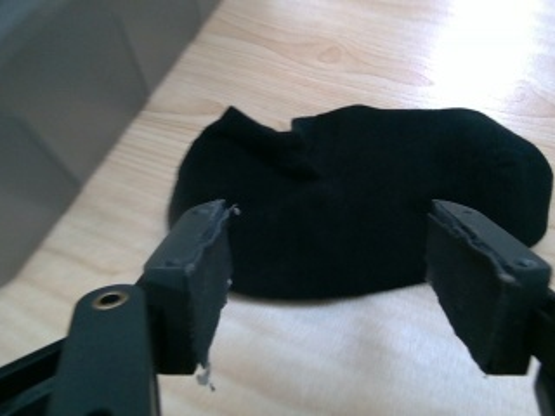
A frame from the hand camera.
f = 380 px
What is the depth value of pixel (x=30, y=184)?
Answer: approx. 14.5cm
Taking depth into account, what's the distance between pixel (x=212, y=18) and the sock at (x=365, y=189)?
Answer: approx. 14.6cm
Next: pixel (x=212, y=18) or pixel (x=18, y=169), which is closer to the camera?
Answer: pixel (x=18, y=169)
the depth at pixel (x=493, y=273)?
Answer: approx. 6.8cm
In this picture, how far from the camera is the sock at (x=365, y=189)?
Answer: approx. 15.8cm
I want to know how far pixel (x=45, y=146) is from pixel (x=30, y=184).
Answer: approx. 1.5cm
